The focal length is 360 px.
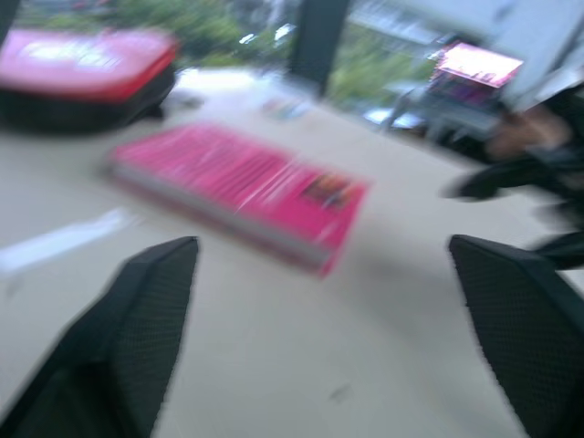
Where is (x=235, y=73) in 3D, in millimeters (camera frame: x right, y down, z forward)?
(-115, -299, 730)

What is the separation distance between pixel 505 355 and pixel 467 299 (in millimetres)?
18

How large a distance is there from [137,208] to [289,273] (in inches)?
5.13

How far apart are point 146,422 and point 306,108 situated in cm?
63.0

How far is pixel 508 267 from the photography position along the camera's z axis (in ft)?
0.244

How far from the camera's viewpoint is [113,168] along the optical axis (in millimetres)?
319

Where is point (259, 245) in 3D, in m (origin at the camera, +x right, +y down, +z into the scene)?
(-0.025, 0.020, 0.276)

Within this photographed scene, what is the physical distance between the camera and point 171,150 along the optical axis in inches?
13.25

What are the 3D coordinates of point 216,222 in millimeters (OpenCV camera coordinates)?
(-60, 2, 288)

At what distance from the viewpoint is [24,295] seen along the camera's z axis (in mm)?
196

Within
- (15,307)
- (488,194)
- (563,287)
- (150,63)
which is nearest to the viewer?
(563,287)

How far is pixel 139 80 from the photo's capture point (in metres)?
0.402

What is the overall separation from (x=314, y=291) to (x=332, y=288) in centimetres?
1.4

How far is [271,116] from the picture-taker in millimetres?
563

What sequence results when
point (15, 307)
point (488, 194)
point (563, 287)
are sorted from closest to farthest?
point (563, 287), point (15, 307), point (488, 194)

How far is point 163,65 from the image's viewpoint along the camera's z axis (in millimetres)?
445

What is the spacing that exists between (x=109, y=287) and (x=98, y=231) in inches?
8.29

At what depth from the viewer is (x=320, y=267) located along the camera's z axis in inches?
10.58

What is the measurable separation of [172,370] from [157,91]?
43.1cm

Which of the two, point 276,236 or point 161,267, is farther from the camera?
point 276,236

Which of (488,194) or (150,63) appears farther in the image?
(150,63)

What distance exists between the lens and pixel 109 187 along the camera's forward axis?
0.295m

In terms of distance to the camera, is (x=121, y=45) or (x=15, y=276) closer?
(x=15, y=276)
